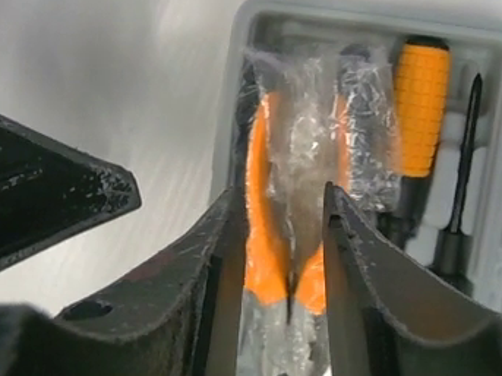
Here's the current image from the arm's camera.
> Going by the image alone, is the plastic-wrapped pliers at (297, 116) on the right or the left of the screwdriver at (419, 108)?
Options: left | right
left
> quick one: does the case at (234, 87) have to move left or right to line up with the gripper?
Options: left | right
right
